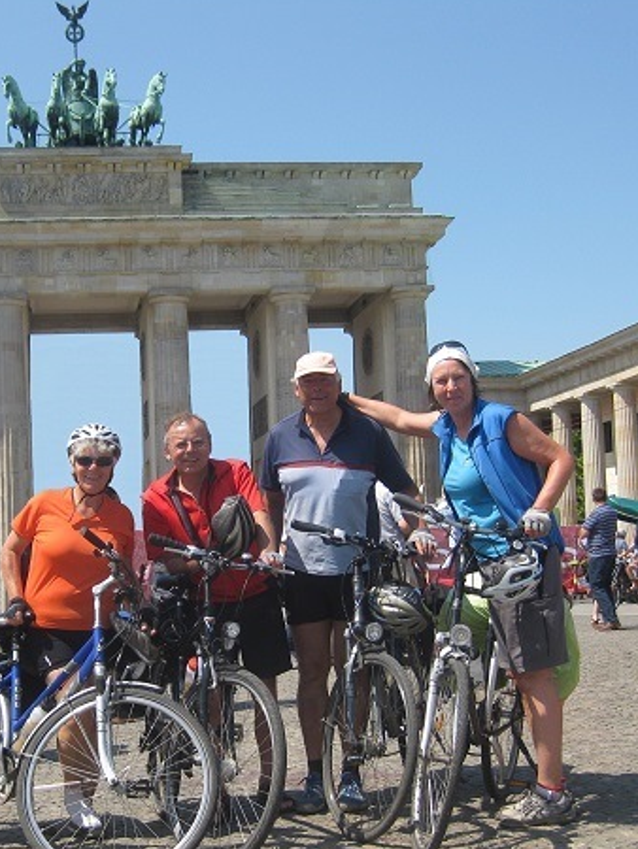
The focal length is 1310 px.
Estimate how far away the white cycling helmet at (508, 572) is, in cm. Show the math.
Edge pixels: (480, 591), (543, 566)
True size ≈ 34.4 cm
Apparent size = sqrt((543 - 480)^2 + (591 - 566)^2) = 68 px
Depth = focal length * true size / apparent size = 1310 * 34.4 / 68 = 662.7 cm
